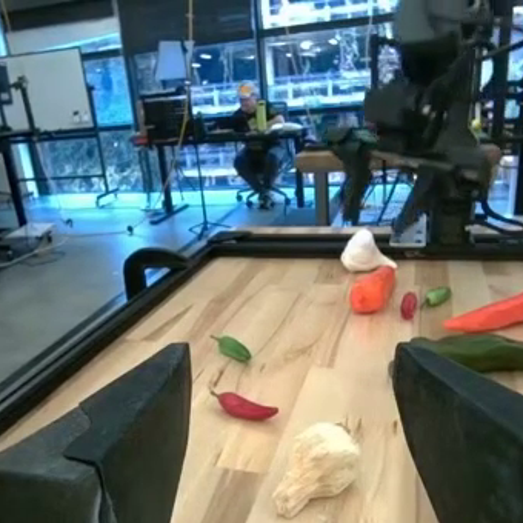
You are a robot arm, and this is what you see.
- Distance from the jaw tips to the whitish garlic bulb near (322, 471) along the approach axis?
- Something like 0.152 m.
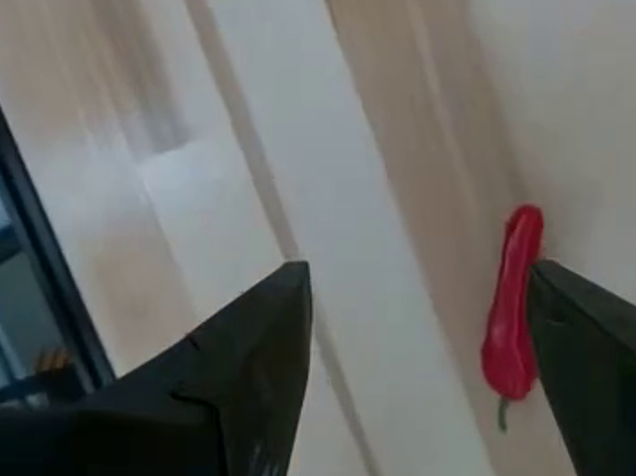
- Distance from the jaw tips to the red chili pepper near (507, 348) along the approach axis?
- Something like 0.037 m.
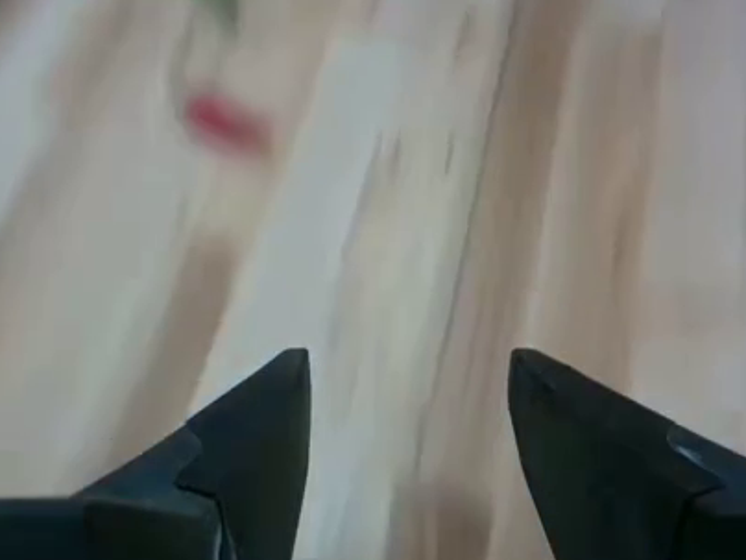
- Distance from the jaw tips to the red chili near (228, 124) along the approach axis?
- Something like 0.226 m.
